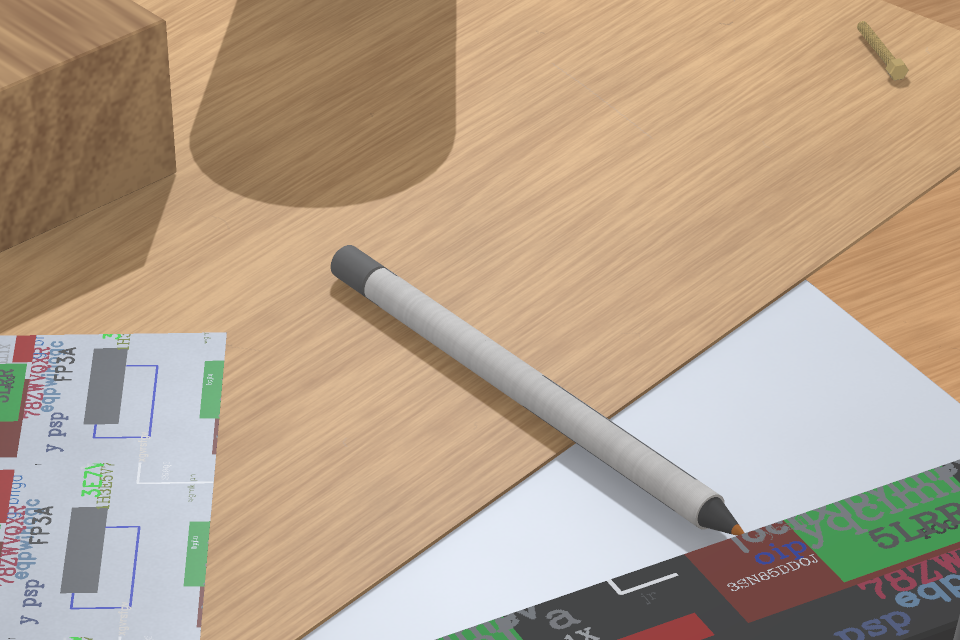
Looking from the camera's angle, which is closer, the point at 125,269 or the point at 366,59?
the point at 125,269

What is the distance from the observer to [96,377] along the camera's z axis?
2.783 feet

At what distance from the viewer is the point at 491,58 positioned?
964mm

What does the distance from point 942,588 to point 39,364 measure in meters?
0.237

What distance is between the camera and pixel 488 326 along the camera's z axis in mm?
863

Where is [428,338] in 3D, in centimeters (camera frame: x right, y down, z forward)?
(-1.2, 0.4, 85.4)

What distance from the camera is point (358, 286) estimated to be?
0.870 m

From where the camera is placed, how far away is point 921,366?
82.03 inches

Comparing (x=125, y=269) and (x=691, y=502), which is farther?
(x=125, y=269)

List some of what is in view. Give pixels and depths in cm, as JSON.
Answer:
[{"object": "bolt", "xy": [887, 57], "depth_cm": 95.5}]

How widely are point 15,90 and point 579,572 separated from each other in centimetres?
18.8

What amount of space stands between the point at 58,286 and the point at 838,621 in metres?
0.247

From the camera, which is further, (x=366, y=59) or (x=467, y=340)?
(x=366, y=59)

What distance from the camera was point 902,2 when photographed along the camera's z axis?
2.421m

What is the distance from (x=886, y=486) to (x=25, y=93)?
0.244 metres

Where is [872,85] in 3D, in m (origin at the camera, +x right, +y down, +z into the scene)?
(0.100, -0.060, 0.951)

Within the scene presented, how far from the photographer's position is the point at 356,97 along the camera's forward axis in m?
0.949

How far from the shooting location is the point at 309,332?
0.862 meters
